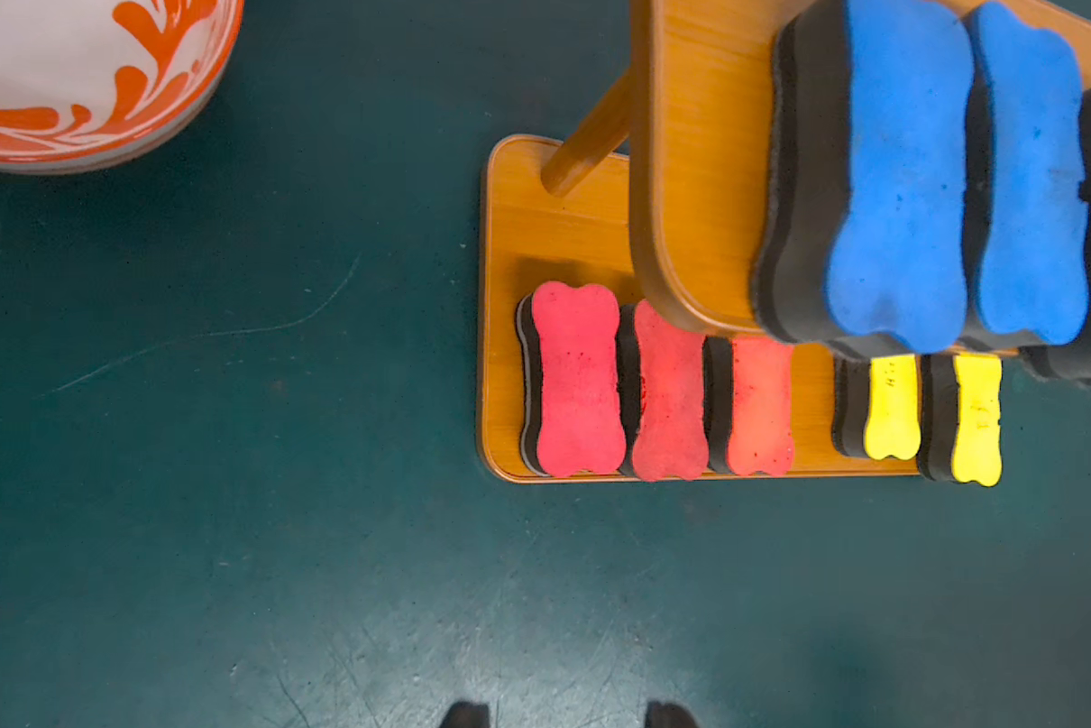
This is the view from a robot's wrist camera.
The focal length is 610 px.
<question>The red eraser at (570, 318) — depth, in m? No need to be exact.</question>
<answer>0.24m.</answer>
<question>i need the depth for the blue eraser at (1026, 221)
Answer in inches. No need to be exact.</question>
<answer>5in.</answer>
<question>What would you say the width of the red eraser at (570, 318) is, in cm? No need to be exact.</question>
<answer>4cm.</answer>
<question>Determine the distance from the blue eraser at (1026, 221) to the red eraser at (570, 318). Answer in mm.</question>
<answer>144mm.</answer>
